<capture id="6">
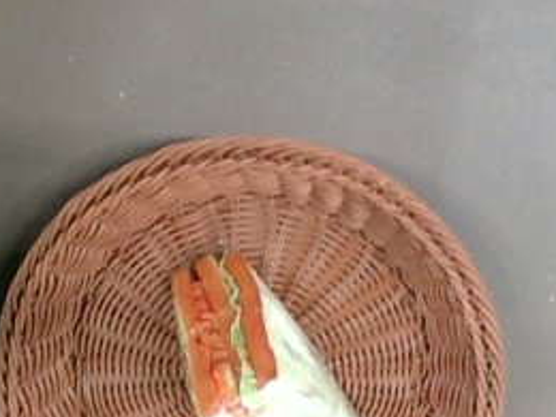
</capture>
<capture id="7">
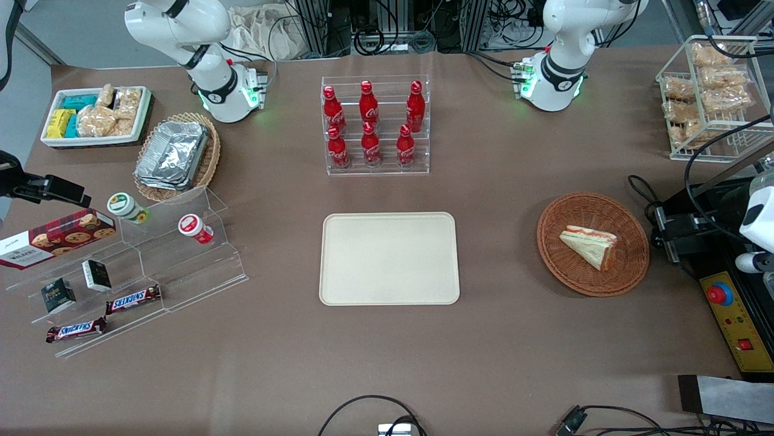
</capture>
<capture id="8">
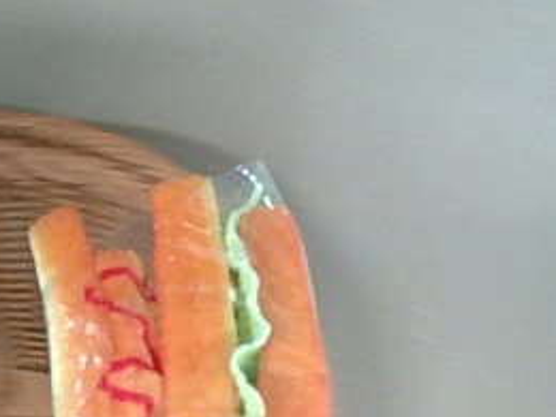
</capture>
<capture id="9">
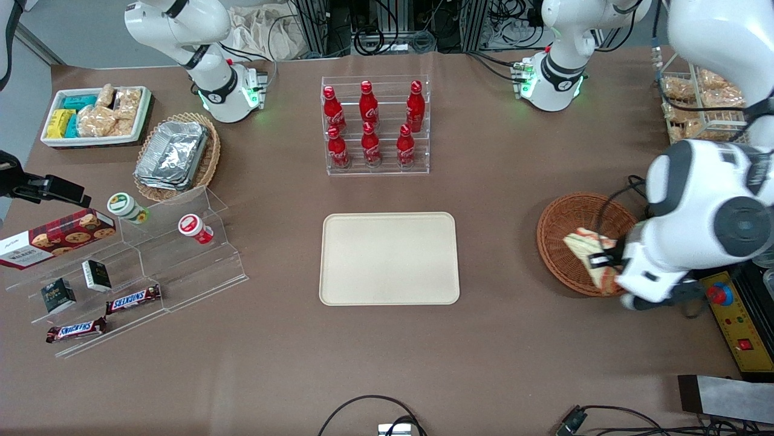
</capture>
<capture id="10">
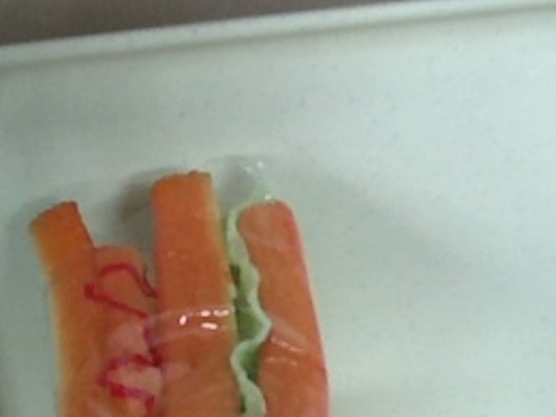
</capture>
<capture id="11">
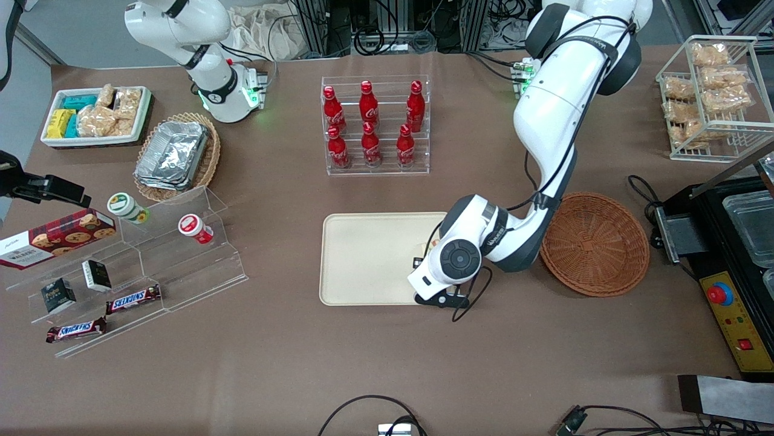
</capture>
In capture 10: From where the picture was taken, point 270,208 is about 16.4 cm away.
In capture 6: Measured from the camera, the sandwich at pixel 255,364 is 40.1 cm away.
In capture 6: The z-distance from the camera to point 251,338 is 41.4 cm.
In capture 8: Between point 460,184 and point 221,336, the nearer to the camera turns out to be point 221,336.
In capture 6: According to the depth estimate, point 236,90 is 49.4 cm from the camera.
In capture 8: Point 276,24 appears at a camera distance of 38.5 cm.
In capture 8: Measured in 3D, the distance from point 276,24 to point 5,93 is 13.3 cm.
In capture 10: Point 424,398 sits 19.9 cm from the camera.
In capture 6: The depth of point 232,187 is 48.1 cm.
